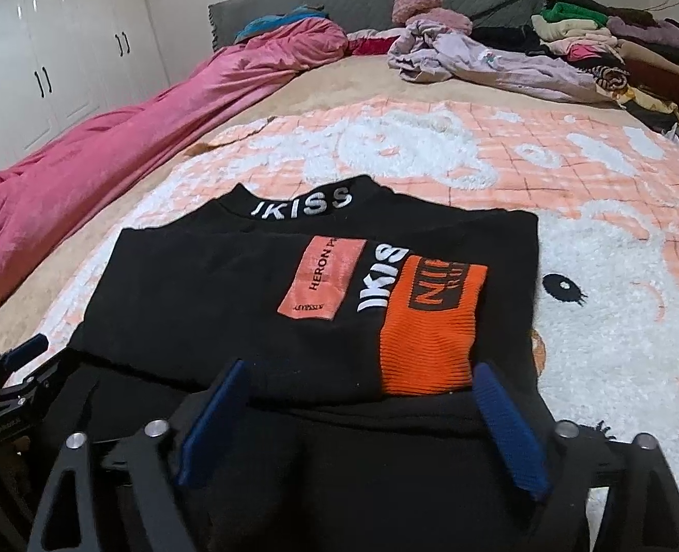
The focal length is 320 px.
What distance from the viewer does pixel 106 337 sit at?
0.197 m

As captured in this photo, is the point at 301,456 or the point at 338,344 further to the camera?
the point at 338,344

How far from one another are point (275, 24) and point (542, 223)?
1929mm

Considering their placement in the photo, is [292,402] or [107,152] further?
[107,152]

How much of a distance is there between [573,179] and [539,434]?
33.1 centimetres

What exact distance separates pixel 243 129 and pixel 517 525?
679mm

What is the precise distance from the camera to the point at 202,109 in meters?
0.679

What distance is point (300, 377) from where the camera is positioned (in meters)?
0.155

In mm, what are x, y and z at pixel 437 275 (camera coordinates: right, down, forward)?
(58, 0, 182)

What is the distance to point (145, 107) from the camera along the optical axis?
866mm

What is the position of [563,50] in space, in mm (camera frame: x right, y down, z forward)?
(1012, -1062, 902)

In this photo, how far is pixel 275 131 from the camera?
20.70 inches

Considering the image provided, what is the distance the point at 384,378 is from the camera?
0.146 metres

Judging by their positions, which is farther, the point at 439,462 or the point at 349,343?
the point at 349,343

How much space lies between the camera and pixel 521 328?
0.502ft

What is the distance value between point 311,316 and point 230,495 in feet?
0.374

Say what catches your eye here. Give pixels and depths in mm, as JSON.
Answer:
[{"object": "pink duvet", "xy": [106, 136], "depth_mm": 557}]

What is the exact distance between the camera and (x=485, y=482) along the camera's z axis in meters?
0.107
